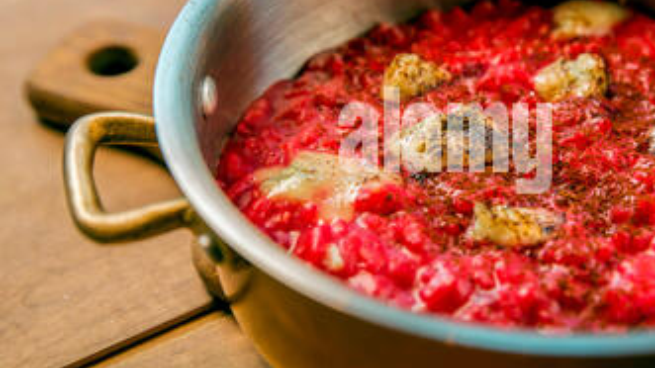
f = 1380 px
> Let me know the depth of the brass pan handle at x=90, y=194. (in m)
0.272 meters
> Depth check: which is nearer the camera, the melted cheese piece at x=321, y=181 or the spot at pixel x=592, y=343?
the spot at pixel x=592, y=343
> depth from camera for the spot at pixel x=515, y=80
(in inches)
14.4 inches
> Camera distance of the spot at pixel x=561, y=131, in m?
0.347 meters
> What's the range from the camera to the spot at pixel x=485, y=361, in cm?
24.6 centimeters
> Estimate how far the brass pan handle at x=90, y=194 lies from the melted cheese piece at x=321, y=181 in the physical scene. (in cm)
6.3 centimeters
